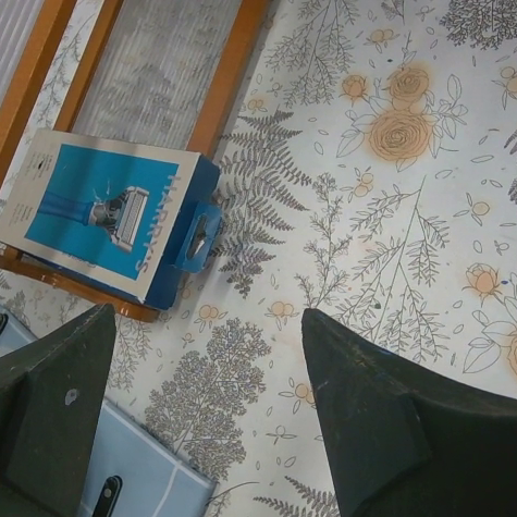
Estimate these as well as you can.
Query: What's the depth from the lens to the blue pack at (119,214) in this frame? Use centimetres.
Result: It's 32.9 centimetres away.
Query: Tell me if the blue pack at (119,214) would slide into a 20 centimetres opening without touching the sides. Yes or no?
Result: yes
